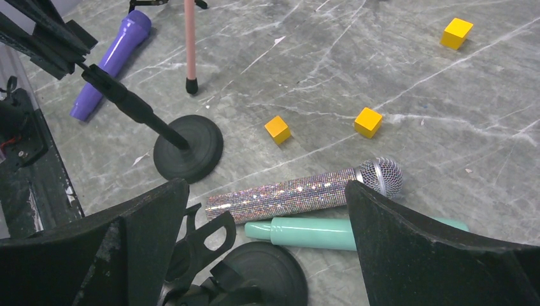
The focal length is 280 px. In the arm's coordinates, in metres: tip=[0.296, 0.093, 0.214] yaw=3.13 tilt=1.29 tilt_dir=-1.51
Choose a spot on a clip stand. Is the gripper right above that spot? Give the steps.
Clip stand: pixel (188, 148)
Spot straight below the gripper: (308, 231)
Offset right in the image ≈ -0.172 m
Offset up in the image ≈ 0.123 m
Image right, in the arm's axes = (cos(yaw), sin(yaw)) = (cos(3.13), sin(3.13)) = (-1.000, 0.012)
Image up, in the arm's axes = (-sin(yaw), cos(yaw)) = (-0.012, -1.000)
Move = offset right × image right + offset up × image up = -0.172 × (-1.000, 0.012) + 0.123 × (-0.012, -1.000) = (0.171, -0.125) m
Goal = tip + move = (0.296, 0.093) + (0.171, -0.125) = (0.467, -0.032) m
Length of the move = √(0.171² + (-0.125)²) = 0.212 m
Lined up (within 0.02 m)? 0.212 ≥ 0.02, so no
